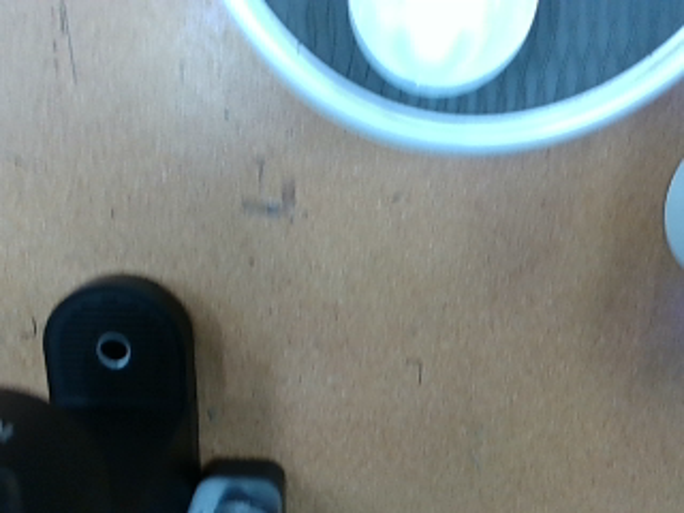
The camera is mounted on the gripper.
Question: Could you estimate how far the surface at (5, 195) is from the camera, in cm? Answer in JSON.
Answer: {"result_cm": 54.3}

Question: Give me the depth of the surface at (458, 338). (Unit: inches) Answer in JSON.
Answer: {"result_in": 22.4}

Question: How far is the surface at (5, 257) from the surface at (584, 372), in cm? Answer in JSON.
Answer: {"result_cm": 50.8}

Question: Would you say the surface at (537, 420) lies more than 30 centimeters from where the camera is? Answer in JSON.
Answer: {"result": true}

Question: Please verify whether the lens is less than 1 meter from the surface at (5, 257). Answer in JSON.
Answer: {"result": true}

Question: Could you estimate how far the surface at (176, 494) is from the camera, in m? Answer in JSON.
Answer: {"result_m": 0.534}

